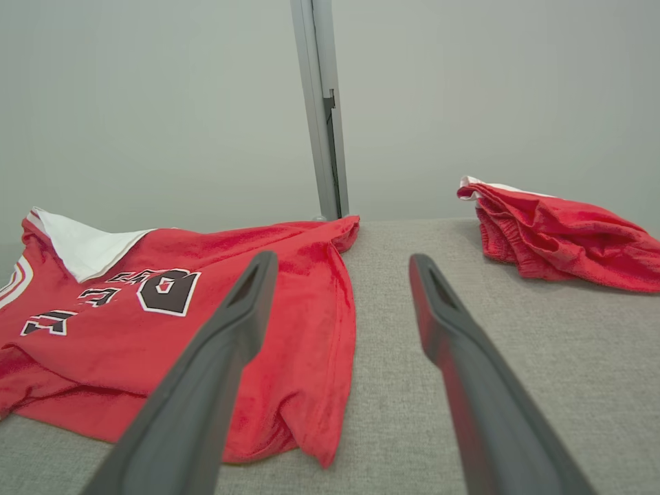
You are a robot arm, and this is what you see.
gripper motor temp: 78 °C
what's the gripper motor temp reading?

The gripper motor is at 78 °C.

What's the camera depth reading for the garment at [115, 344]? A rough figure will do.

24 cm

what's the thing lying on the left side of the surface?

a jersey with lettering

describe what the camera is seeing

Two gripper fingers point at a grey fabric-like surface with a red jersey on the left and a folded red garment at the back right, against a pale wall with an upright post.

From the garment at [115, 344], how far is pixel [650, 258]? A rough figure will do.

41 cm

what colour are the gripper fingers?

dark grey

